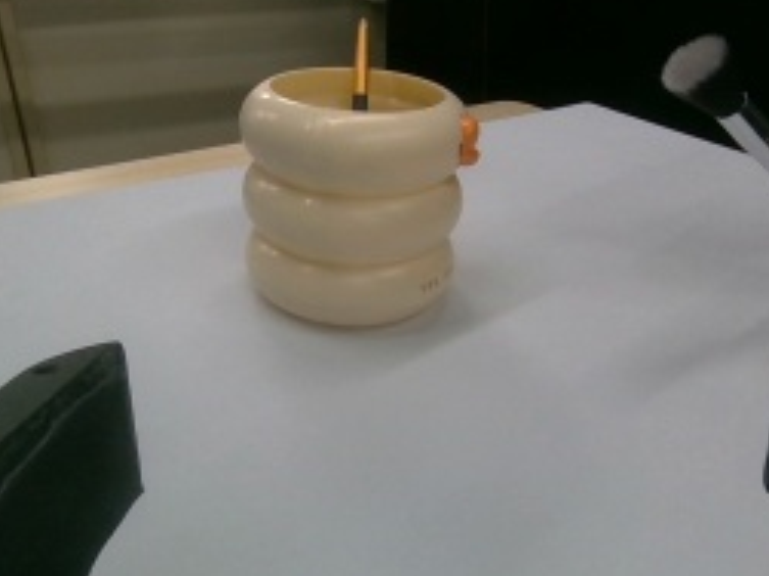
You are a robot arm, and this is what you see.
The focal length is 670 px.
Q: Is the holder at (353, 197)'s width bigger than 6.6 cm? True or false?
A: True.
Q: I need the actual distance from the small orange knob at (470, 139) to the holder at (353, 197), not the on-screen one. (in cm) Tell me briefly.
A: It comes to 5.7 cm.
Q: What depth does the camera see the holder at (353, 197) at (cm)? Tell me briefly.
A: Around 27.3 cm.
